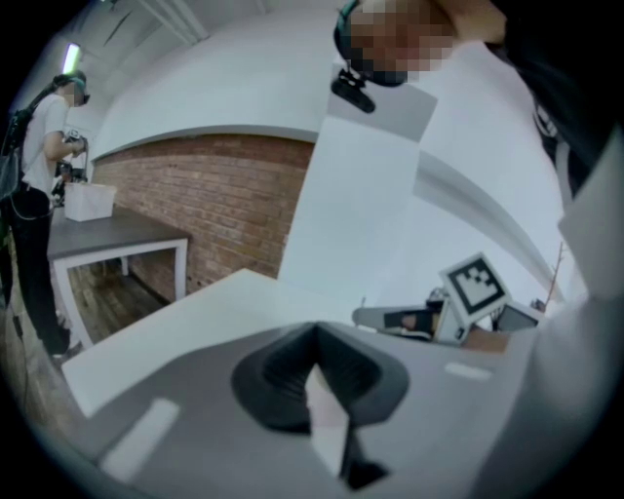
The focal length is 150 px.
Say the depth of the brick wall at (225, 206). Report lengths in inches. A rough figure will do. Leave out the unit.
29

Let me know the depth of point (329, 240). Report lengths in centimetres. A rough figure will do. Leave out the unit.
53

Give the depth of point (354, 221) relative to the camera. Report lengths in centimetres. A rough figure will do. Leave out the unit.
51

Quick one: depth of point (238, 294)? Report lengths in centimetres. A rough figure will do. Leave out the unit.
39

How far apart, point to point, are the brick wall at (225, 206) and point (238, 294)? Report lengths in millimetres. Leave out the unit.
586

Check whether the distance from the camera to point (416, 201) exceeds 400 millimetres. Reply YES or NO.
YES

